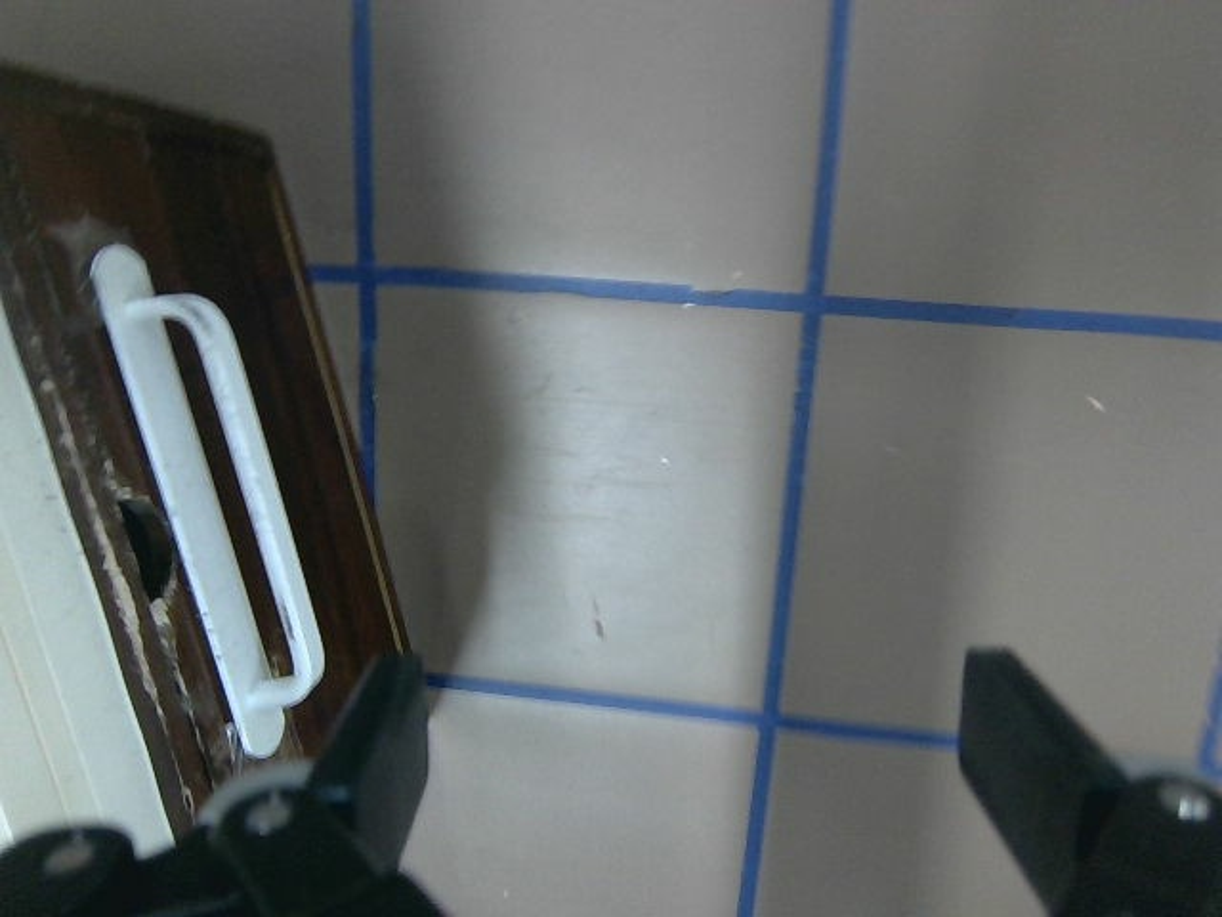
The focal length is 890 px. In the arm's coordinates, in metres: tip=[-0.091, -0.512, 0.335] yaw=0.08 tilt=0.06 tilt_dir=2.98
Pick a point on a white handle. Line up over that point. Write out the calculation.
White handle: pixel (134, 314)
Spot straight below the gripper: (698, 409)
Error right in the image: about -0.207 m
Error up in the image: about 0.061 m
Image right, in the arm's axes = (cos(yaw), sin(yaw)) = (cos(0.08), sin(0.08)) = (0.997, 0.080)
Image up, in the arm's axes = (-sin(yaw), cos(yaw)) = (-0.080, 0.997)
Move = error right * image right + error up * image up = -0.207 * (0.997, 0.080) + 0.061 * (-0.080, 0.997) = (-0.211, 0.044) m
Target = tip + move = (-0.091, -0.512) + (-0.211, 0.044) = (-0.302, -0.468) m
Distance to move = sqrt((-0.211)^2 + 0.044^2) = 0.216 m
Lined up before moving (within 0.02 m)? 0.216 >= 0.02, so no
